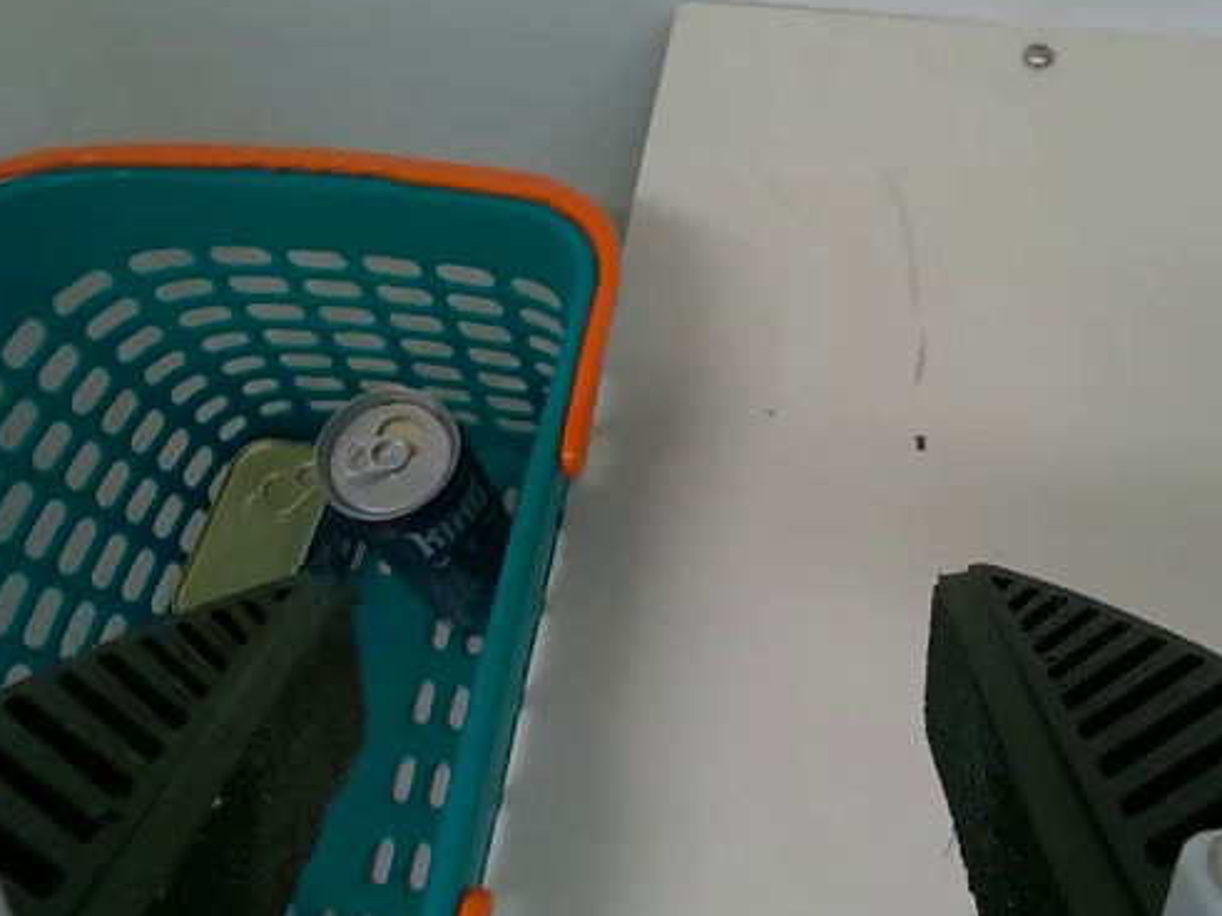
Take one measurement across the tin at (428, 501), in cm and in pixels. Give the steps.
True span ≈ 5.1 cm
Opposite edges: (379, 551), (474, 456)
Span in pixels = √((474 − 379)² + (551 − 456)²) = 134 px
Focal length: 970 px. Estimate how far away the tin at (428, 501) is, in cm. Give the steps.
Depth = focal length × true span / span in pixels = 970 × 5.1 / 134 = 36.9 cm
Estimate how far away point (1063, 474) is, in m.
0.363
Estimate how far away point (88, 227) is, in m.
0.397
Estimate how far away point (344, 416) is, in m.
0.367
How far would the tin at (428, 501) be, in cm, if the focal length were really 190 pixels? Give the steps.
Depth = focal length × true span / span in pixels = 190 × 5.1 / 134 = 7.2 cm
